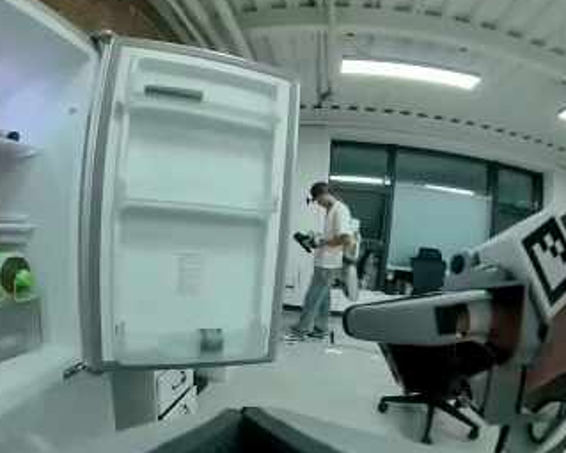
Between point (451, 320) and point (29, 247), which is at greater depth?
Point (29, 247) is deeper.

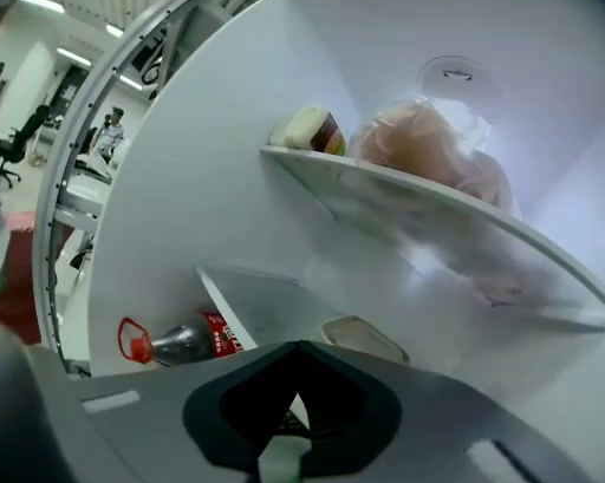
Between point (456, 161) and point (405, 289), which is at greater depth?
Point (405, 289) is deeper.

